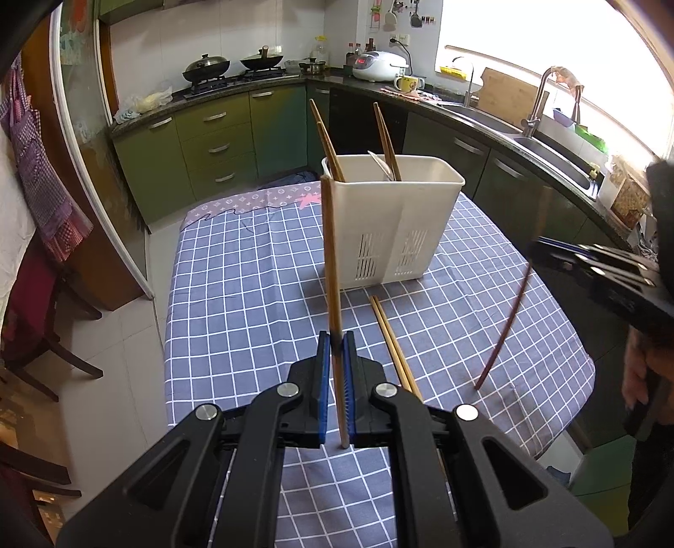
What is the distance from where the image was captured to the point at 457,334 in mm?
296

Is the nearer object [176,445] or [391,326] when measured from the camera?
[176,445]

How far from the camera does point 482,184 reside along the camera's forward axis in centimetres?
78.6

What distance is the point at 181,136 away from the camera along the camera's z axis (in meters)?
1.169

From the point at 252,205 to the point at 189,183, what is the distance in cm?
133.2

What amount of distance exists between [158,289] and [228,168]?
89.7 centimetres

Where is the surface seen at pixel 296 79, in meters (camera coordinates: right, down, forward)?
(-0.246, -1.266, 1.302)

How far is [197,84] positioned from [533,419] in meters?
2.054

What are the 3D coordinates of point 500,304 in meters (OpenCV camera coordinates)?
(0.247, 0.043, 0.327)

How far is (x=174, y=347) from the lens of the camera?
0.877 feet

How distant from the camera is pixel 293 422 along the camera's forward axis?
0.069 metres

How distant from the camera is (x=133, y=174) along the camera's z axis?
1118 mm

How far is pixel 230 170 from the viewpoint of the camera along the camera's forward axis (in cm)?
154.2

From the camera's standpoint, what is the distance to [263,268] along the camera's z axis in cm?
35.6

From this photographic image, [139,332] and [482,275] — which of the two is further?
[139,332]

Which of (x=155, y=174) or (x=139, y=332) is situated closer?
(x=139, y=332)

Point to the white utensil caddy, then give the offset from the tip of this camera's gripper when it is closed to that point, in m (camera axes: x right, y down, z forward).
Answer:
[396,219], offset (0.063, -0.092, 0.125)

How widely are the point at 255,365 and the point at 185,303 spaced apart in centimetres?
13.9
